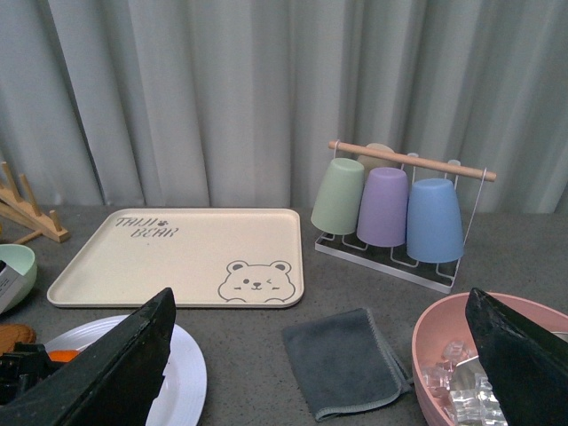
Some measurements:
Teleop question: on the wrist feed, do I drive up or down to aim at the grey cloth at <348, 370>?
down

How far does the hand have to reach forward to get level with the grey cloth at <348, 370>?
7.5in

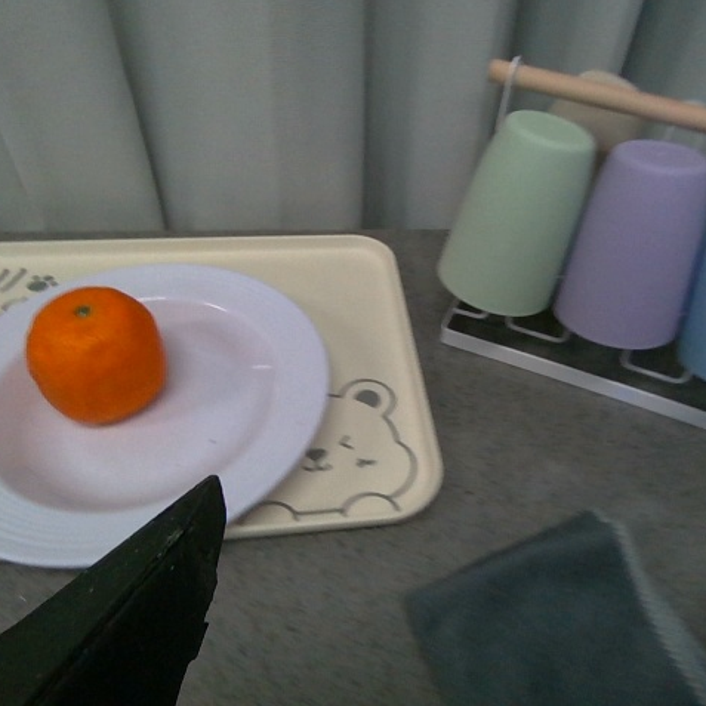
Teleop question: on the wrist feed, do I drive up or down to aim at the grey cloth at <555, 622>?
down

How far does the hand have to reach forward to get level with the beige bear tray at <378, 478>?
7.4in

